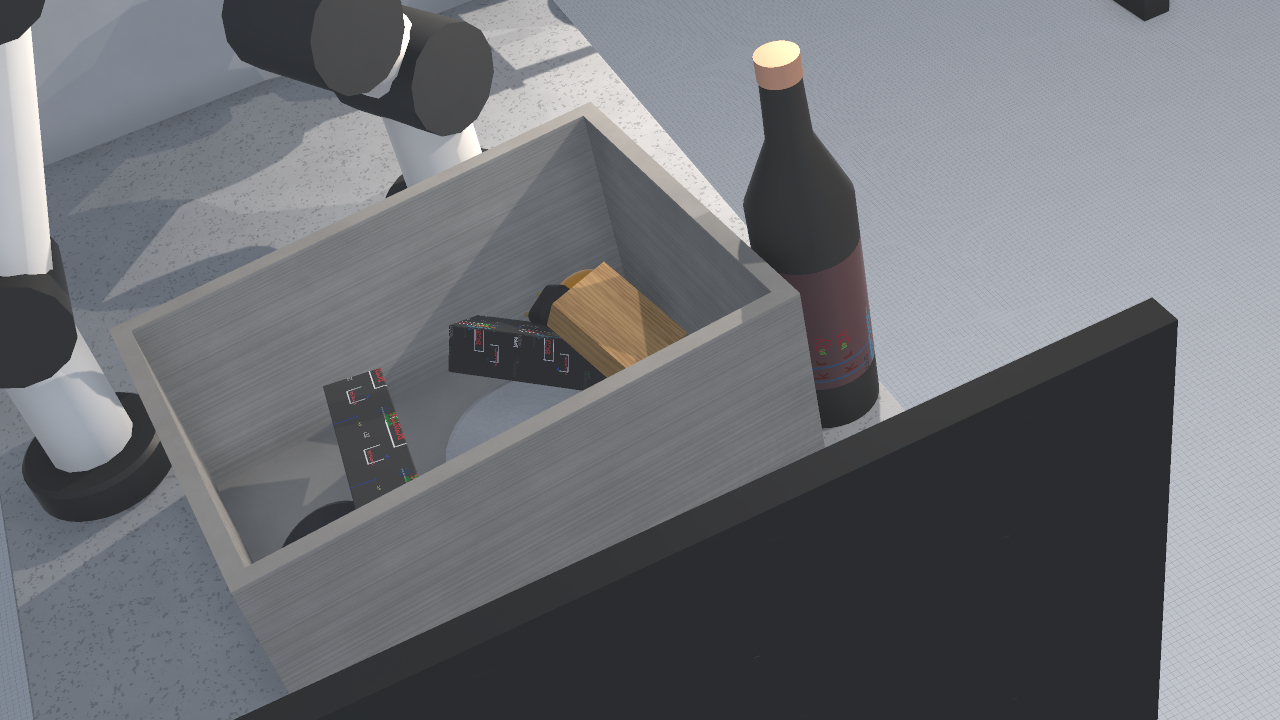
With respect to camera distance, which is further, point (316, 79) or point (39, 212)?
point (316, 79)

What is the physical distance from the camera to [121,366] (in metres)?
1.387

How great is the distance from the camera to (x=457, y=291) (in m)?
1.259

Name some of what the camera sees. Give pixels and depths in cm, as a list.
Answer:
- bottle (812,237): 105.0 cm
- block (611,322): 110.5 cm

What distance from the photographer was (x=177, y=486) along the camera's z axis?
1261mm

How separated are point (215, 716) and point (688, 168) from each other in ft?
2.107

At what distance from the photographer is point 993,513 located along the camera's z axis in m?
0.797

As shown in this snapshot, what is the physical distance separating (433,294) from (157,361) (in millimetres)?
217

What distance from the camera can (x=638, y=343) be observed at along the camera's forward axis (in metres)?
1.100

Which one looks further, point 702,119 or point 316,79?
point 702,119

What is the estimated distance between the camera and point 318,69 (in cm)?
119.6

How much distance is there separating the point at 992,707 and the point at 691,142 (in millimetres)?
2181

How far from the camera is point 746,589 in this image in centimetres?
75.4

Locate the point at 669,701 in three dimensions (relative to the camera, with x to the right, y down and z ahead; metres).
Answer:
(0.015, 0.168, 0.781)

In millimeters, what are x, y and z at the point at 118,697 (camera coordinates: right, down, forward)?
(-366, 237, 1113)

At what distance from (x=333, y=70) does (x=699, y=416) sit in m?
0.409

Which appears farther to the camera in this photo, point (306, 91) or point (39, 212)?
point (306, 91)

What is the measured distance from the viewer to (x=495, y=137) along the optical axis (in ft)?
5.042
